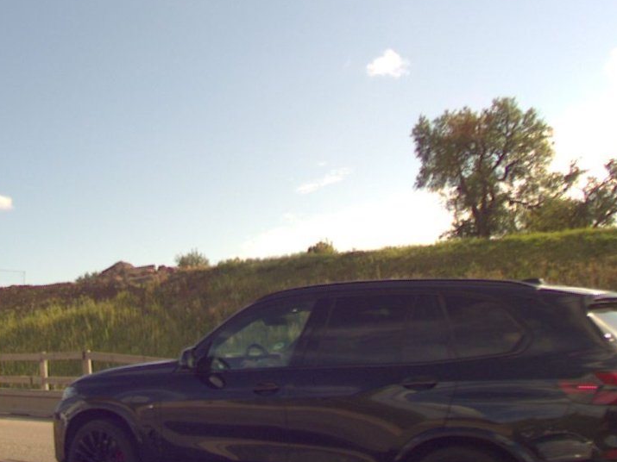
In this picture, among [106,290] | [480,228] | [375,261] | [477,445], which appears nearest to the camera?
[477,445]

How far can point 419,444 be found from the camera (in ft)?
17.3

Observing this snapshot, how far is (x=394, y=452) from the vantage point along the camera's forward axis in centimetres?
552

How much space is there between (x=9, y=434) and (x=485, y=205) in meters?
61.4

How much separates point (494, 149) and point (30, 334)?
121 feet

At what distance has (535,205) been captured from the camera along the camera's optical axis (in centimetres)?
7490

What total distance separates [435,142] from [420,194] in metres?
8.54

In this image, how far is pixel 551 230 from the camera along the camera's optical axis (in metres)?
62.1

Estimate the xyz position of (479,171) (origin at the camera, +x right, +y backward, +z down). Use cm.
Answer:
(1259, -7042, -423)

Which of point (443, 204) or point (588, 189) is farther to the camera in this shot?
point (443, 204)

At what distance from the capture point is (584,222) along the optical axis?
60.8 m

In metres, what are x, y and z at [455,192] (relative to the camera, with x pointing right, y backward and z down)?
(11.49, -74.19, -2.83)

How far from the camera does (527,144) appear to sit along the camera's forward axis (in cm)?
6789

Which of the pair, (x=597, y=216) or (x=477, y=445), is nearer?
(x=477, y=445)

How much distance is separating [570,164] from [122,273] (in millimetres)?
34239

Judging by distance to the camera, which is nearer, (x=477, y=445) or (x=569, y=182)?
(x=477, y=445)

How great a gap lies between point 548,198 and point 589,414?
69726 mm

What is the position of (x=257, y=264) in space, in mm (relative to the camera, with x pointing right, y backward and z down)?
(-3792, -62494, 2357)

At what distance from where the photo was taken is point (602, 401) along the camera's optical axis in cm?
499

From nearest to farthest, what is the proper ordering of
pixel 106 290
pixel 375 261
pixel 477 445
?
1. pixel 477 445
2. pixel 375 261
3. pixel 106 290

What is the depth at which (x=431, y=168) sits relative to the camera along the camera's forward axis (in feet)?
246

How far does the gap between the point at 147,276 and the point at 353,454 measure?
62974 mm

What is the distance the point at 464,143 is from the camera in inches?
2661
